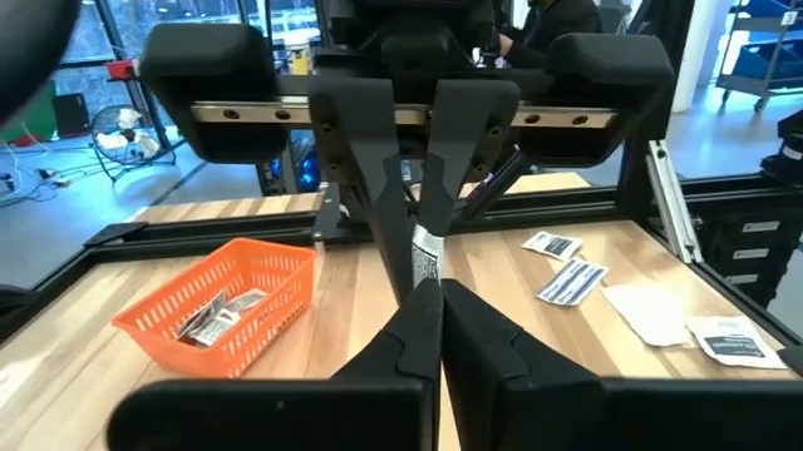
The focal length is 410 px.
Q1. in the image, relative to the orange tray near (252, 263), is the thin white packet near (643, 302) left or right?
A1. right

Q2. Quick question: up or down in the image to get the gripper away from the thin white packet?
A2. up

